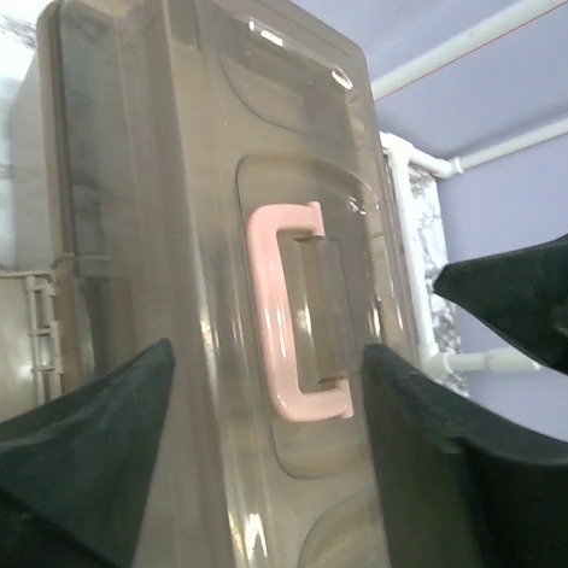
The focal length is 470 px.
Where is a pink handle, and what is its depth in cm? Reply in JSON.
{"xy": [299, 407], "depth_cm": 23.1}
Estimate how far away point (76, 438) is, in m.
0.081
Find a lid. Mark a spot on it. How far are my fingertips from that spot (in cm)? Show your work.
Where the fingertips would meet: at (269, 354), depth ≈ 14.9 cm
Lid: at (221, 208), depth ≈ 22.9 cm
Ahead = object depth - fingertip depth = 22.9 - 14.9 = 8.0 cm
Right of the fingertips ≈ -2.7 cm
Down from the fingertips ≈ -6.1 cm
Distance = √(ahead² + right² + down²) = √(8.0² + (-2.7)² + (-6.1)²) = 10.4 cm
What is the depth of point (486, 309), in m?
0.218
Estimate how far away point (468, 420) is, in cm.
8.4
